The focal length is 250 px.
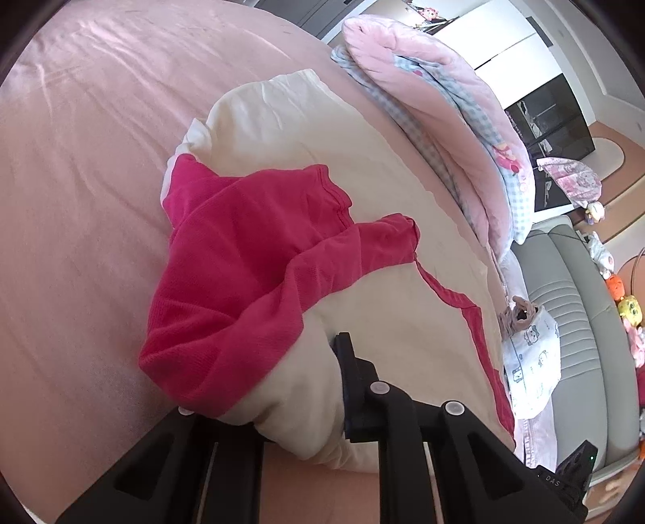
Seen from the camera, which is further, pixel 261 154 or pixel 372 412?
pixel 261 154

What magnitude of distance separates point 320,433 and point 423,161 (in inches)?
27.99

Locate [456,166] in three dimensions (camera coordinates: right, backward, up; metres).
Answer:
(0.403, -0.598, 0.318)

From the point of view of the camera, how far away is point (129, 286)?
81 millimetres

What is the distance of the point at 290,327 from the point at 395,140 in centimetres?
54.7

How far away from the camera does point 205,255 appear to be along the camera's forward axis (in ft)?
0.262

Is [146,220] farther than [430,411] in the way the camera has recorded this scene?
Yes

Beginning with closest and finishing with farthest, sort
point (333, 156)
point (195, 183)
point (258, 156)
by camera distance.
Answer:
point (195, 183) < point (258, 156) < point (333, 156)

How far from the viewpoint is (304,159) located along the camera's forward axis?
0.194 metres

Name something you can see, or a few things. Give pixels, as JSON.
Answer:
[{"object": "pink bed sheet", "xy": [81, 169]}, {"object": "cream garment", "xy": [383, 194]}, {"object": "grey sofa", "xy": [585, 323]}]

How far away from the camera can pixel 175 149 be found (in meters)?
0.121

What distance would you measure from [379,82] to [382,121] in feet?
0.552

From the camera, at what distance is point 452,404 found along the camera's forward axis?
6.6cm

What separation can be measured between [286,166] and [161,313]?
14.7cm

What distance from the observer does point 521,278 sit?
3.023 ft

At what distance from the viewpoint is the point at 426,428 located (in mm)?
61

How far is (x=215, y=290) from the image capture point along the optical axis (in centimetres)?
7.8

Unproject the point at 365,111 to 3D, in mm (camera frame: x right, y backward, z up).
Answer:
(101, -445, 349)
